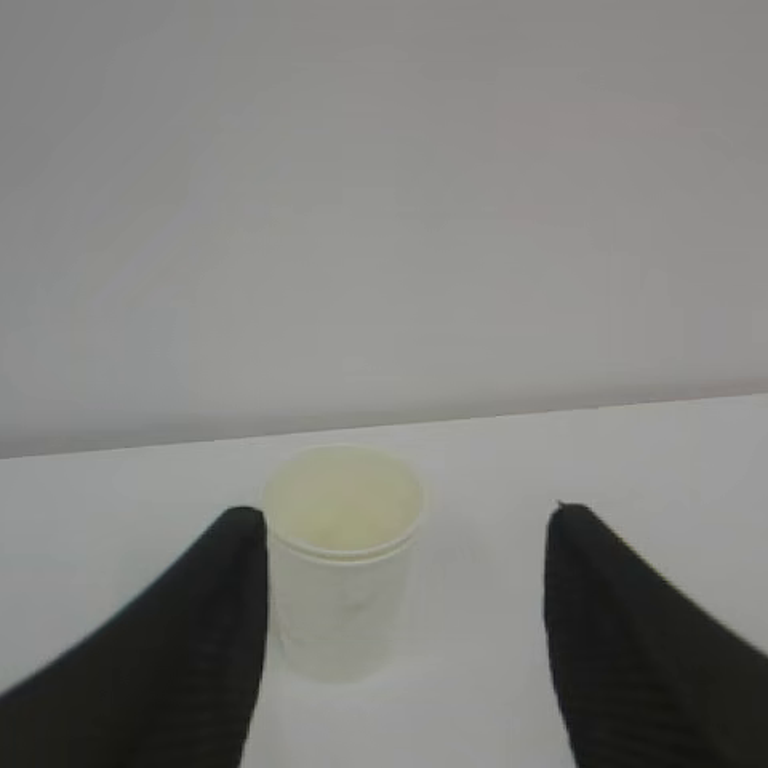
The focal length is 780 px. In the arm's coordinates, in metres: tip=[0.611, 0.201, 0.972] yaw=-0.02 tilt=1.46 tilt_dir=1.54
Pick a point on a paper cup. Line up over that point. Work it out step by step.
Paper cup: pixel (341, 559)
Spot straight below the gripper: below the picture
Offset right in the picture ≈ -0.010 m
Offset up in the picture ≈ 0.144 m
Picture right, in the arm's axes = (cos(yaw), sin(yaw)) = (cos(-0.02), sin(-0.02)) = (1.000, -0.020)
Picture up, in the arm's axes = (-sin(yaw), cos(yaw)) = (0.020, 1.000)
Move = offset right × picture right + offset up × picture up = -0.010 × (1.000, -0.020) + 0.144 × (0.020, 1.000) = (-0.007, 0.144) m
Target = tip + move = (0.611, 0.201) + (-0.007, 0.144) = (0.604, 0.345) m
Distance to move = √((-0.007)² + 0.144²) = 0.144 m
Already lined up (within 0.02 m)? 0.144 ≥ 0.02, so no
